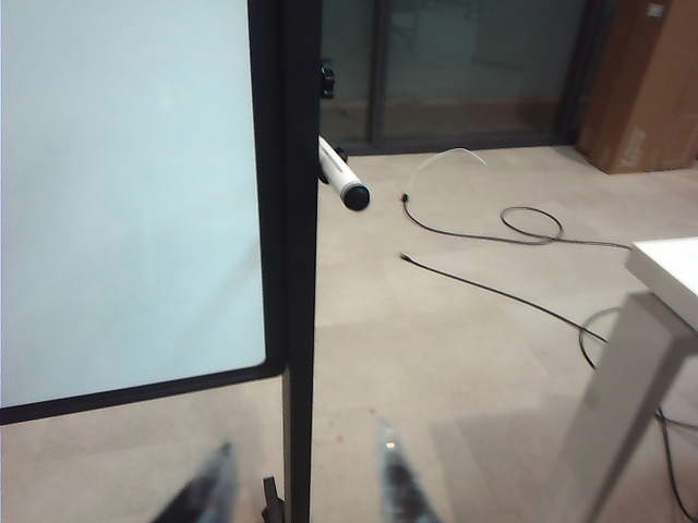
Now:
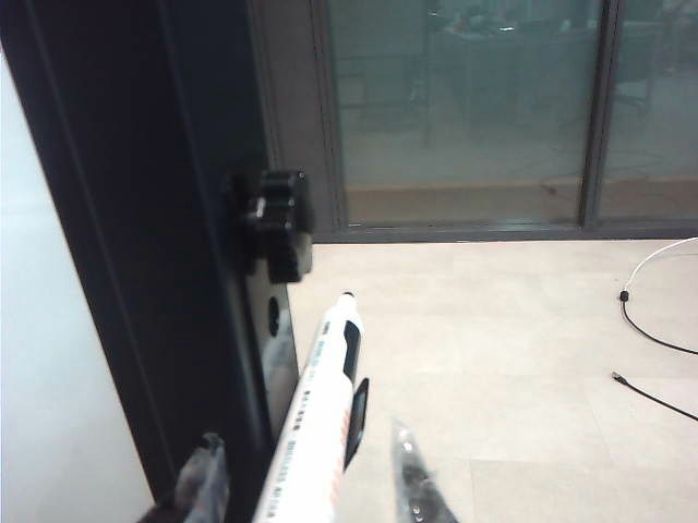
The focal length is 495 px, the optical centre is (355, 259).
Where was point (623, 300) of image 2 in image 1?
[404, 200]
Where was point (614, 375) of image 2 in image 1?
[401, 255]
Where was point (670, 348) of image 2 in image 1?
[437, 232]
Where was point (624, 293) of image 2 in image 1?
[404, 195]
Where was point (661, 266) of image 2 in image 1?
[428, 173]
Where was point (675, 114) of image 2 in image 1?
[435, 47]
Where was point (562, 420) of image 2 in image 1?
[367, 291]
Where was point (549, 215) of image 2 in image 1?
[343, 134]
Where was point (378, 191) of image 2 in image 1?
hidden
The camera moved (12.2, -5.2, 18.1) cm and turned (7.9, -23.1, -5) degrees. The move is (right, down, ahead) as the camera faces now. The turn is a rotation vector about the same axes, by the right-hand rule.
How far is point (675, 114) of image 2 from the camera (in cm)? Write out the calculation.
In image 1: (435, 47)
Lens distortion: small
Without the rotation = (435, 47) rotated by (-7.9, 23.1, 5) degrees = (676, 114)
Disparity in x = 676 - 675 = 1 px, too small to triangulate
Depth ≈ 182.3 cm
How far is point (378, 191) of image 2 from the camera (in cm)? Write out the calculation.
In image 1: hidden, so can't triangulate
Depth ≈ 205.8 cm
